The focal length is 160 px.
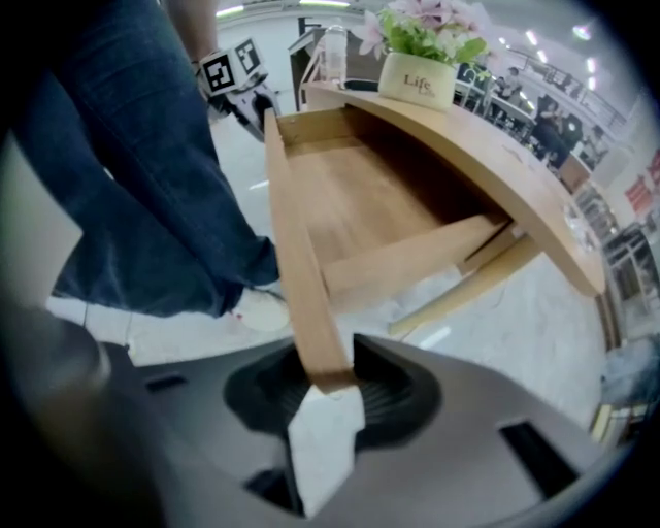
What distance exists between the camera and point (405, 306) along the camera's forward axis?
47.9 centimetres

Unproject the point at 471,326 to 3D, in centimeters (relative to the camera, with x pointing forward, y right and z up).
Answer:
(43.0, 50.3, -24.6)

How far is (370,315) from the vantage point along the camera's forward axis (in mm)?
472

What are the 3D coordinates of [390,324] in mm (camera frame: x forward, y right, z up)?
(456, 178, -207)

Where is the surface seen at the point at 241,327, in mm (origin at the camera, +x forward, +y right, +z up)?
(478, -330, -243)

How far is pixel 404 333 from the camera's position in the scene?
44.0 centimetres

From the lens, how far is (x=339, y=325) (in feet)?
1.501

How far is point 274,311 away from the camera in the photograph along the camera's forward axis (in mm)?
459

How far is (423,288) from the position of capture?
505mm

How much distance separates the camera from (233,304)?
413mm

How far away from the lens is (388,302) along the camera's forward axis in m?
0.487

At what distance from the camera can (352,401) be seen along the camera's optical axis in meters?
0.353
